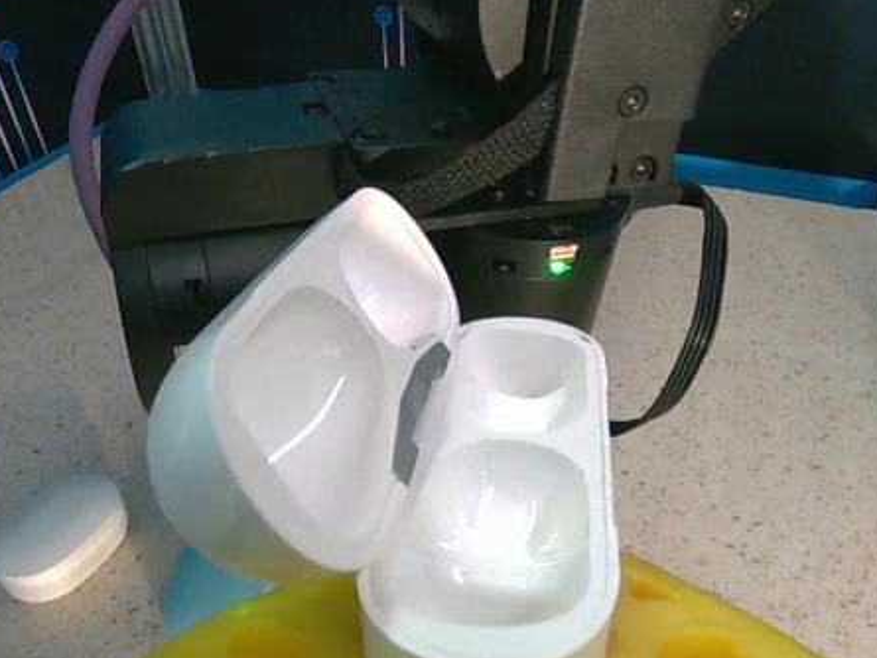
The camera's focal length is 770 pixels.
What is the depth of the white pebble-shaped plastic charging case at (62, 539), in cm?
34.7
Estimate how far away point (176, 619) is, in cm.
30.3
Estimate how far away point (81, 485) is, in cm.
35.2
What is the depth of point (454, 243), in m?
0.18
